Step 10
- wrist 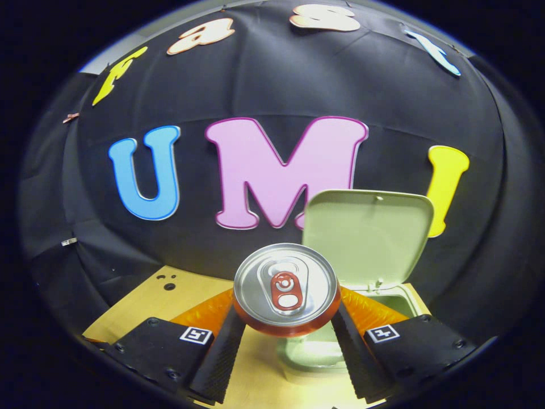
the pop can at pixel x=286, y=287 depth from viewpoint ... 8.1 centimetres
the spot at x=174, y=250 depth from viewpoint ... 59.2 centimetres
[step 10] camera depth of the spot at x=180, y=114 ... 35.5 centimetres
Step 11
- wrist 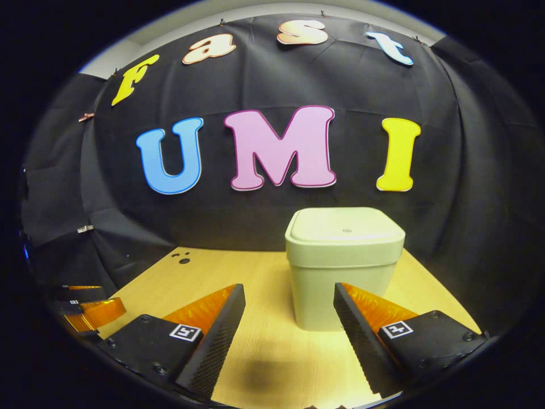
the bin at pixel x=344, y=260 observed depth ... 23.7 centimetres
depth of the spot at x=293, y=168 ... 56.5 centimetres
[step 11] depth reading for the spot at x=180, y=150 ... 57.2 centimetres
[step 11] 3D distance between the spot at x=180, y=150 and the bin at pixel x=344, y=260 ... 63.2 centimetres
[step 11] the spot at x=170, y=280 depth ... 56.4 centimetres
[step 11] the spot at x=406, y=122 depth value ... 43.2 centimetres
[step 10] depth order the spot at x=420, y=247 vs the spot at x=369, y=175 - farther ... the spot at x=369, y=175
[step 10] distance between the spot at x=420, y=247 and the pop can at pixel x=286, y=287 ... 25.0 centimetres
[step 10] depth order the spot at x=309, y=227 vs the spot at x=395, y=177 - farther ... the spot at x=395, y=177
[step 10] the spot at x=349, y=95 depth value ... 28.3 centimetres
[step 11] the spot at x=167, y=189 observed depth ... 63.6 centimetres
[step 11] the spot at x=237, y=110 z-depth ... 50.9 centimetres
